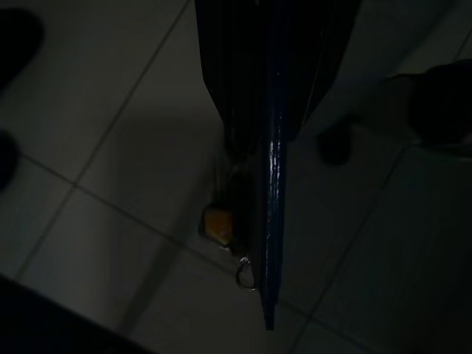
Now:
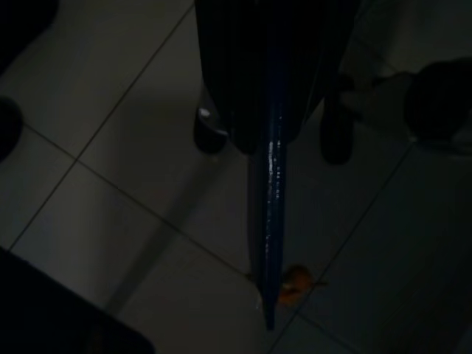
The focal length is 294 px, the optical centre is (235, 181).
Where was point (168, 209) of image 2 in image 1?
[171, 225]
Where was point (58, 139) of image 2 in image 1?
[55, 166]
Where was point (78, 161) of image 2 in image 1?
[77, 186]
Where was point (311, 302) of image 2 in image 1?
[323, 305]
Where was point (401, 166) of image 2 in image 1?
[400, 161]
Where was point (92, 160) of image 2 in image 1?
[91, 183]
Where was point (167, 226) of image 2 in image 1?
[172, 242]
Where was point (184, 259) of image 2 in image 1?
[192, 273]
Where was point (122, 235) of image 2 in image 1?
[127, 256]
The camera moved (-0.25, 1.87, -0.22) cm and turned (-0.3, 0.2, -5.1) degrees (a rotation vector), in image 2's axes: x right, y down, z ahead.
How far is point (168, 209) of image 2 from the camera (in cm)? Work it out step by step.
In image 1: (171, 225)
Lens distortion: small
With the camera's turn undone = (171, 225) rotated by (0.3, -0.2, 5.1) degrees = (166, 218)
Shift in y = 218 - 209 = 9 px, too small to triangulate
Depth: about 64.4 cm
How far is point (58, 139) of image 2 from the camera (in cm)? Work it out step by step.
In image 1: (55, 166)
Lens distortion: small
With the camera's turn undone = (55, 166) rotated by (0.3, -0.2, 5.1) degrees = (56, 148)
Shift in y = 148 - 139 = 9 px, too small to triangulate
Depth: about 62.3 cm
